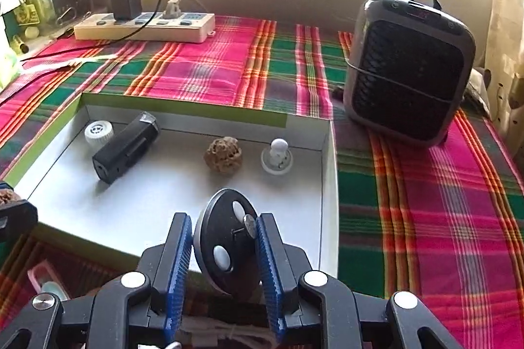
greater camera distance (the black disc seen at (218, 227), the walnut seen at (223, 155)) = walnut
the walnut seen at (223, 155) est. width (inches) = 1.1
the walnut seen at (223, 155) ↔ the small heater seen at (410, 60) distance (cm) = 17.8
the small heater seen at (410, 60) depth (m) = 0.210
